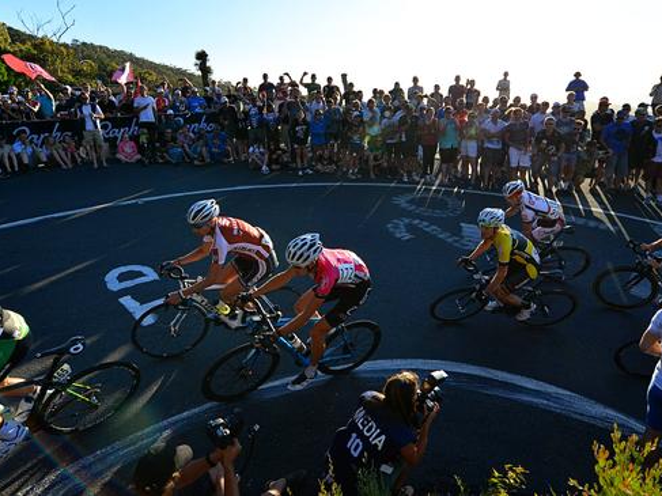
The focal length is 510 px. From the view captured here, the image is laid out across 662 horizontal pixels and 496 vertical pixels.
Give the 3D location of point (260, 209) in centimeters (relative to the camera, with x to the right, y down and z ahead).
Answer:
(-171, -92, 1221)

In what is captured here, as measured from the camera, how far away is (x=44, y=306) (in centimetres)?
745

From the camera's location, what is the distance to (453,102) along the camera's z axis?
17.7m

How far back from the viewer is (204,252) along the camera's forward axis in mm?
6365

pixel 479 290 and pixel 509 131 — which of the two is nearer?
pixel 479 290

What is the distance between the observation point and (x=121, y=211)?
38.7 feet

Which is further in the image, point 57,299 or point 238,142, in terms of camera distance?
point 238,142

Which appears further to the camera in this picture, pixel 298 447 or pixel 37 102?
pixel 37 102

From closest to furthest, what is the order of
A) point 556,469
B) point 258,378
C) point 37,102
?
point 556,469 < point 258,378 < point 37,102

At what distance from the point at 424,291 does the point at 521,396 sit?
108 inches

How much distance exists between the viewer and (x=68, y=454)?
190 inches

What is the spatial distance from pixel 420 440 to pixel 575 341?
3900 mm

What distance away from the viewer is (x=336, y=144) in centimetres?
1668

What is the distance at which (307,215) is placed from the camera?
11.9 metres

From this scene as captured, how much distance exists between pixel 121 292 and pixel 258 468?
432cm

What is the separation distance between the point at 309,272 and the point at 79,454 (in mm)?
2877

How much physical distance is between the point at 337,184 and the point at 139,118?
7.32 m

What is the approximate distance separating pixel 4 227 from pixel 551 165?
45.1 ft

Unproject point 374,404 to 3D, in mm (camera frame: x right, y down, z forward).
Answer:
(332, 1201, 3919)

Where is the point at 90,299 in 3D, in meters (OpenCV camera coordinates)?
(-3.67, 0.79, 7.67)

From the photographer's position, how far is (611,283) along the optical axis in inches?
316

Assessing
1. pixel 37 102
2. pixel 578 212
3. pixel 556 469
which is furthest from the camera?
pixel 37 102

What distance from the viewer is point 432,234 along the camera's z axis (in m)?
10.9
